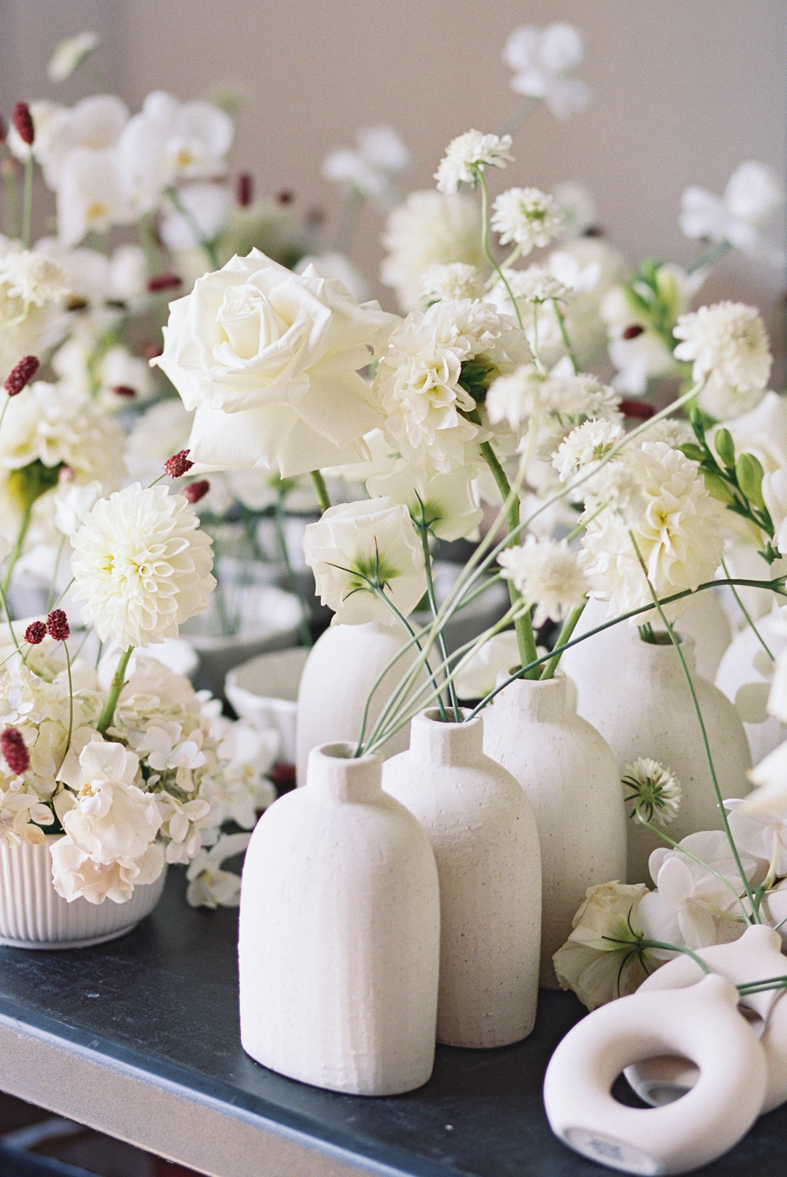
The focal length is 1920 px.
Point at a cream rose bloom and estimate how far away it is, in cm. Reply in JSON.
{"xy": [273, 367], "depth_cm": 84.0}
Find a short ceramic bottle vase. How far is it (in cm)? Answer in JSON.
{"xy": [340, 934], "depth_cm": 81.6}
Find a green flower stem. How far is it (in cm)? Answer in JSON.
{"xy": [702, 729], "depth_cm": 89.1}
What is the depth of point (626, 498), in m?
0.78
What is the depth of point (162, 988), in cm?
94.0
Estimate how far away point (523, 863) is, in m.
0.86
